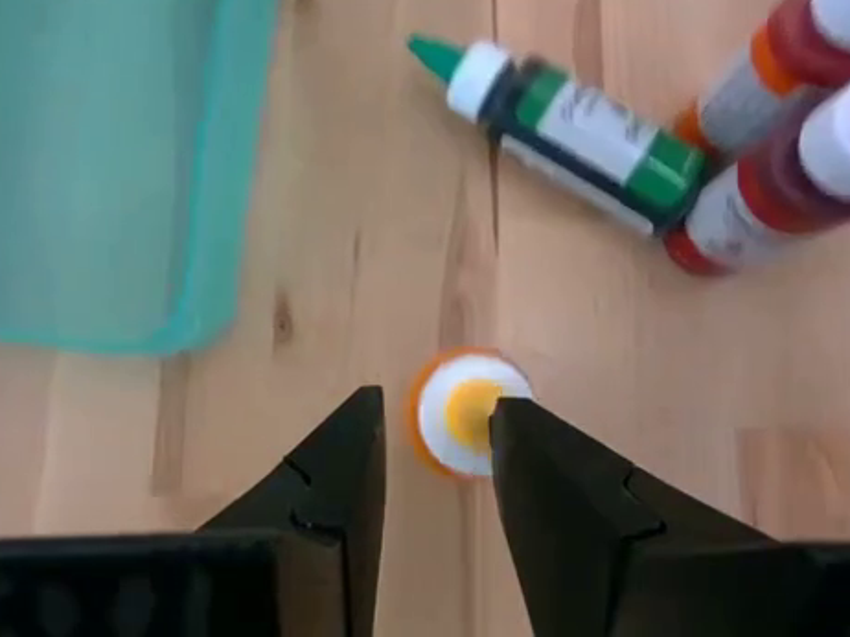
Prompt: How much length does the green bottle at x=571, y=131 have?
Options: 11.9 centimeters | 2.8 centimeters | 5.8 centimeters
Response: 11.9 centimeters

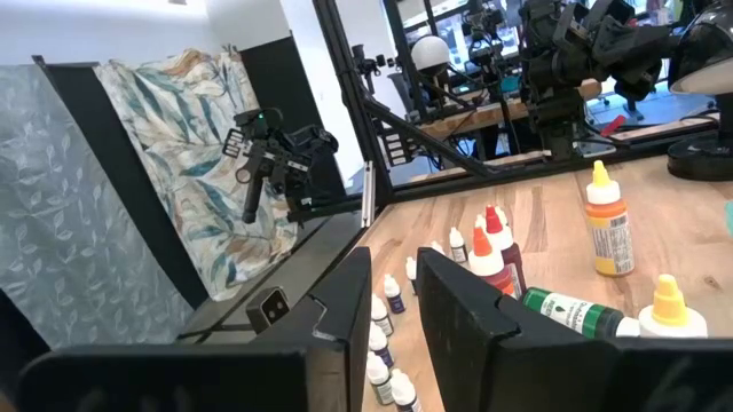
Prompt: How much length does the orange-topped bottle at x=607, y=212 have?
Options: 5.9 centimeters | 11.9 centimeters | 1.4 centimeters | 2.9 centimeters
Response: 11.9 centimeters

